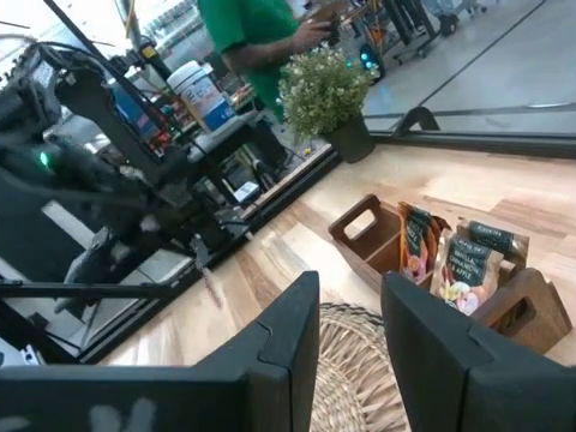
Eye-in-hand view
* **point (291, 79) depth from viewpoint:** 27 in.
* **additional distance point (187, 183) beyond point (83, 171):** 11 in.
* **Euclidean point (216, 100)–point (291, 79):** 22 in.
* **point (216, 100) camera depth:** 47 in.
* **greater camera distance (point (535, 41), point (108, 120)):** Point (535, 41).
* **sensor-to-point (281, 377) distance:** 2 in.
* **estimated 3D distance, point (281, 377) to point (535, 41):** 151 in.
